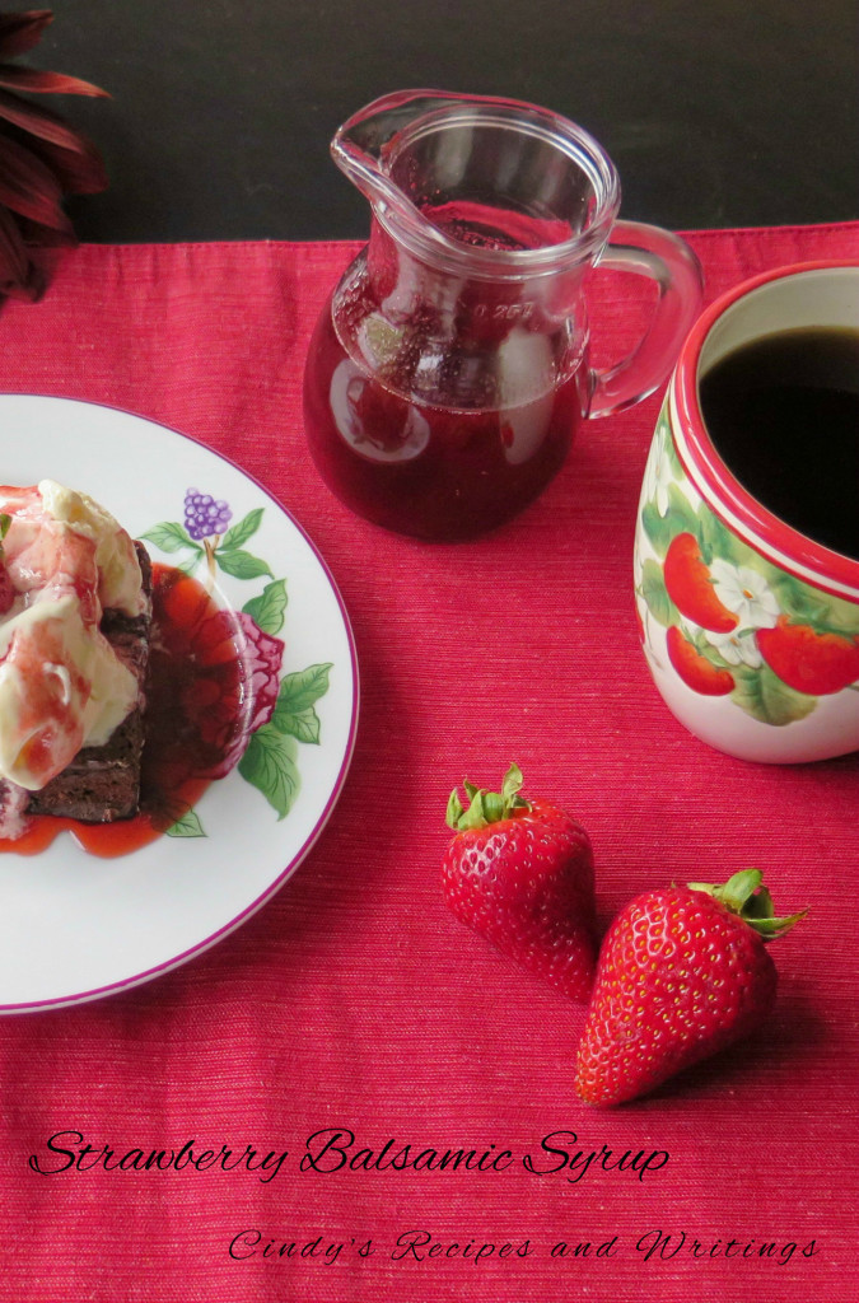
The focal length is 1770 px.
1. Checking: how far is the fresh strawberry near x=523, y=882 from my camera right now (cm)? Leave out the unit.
37.4
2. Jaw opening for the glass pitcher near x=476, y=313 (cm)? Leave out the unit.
10.3
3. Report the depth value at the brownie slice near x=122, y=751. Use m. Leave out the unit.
0.392
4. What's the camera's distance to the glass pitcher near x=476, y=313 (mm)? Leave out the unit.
395
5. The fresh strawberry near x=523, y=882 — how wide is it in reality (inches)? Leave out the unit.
1.3
